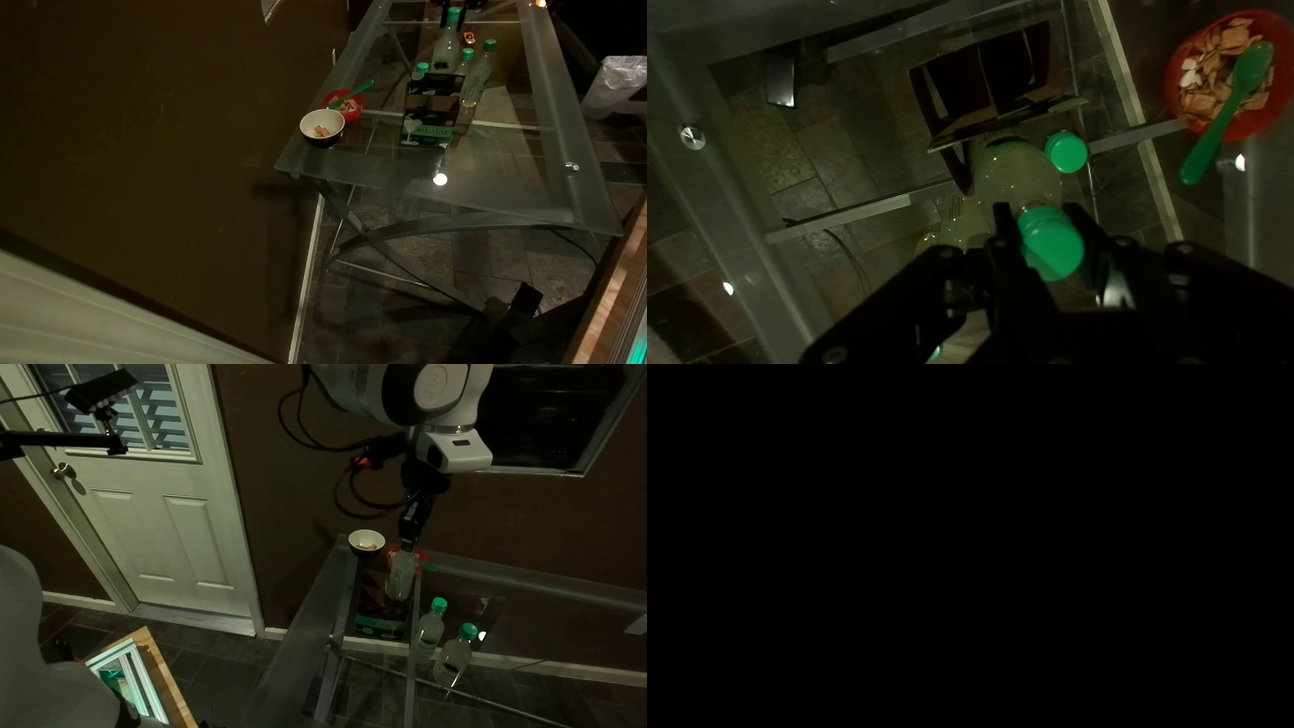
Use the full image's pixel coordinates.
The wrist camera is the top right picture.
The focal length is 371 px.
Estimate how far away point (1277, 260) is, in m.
0.488
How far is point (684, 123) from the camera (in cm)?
40.0
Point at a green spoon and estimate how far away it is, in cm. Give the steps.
Position in the image: (1224, 115)
Edges: (1190, 185), (1265, 41)
Span in the image = sqrt((1265 - 1190)^2 + (185 - 41)^2) = 162 px
Physical span: about 15.6 cm
Distance from the camera = focal length * physical span / span in the image = 371 * 15.6 / 162 = 35.7 cm
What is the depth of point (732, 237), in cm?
44.6
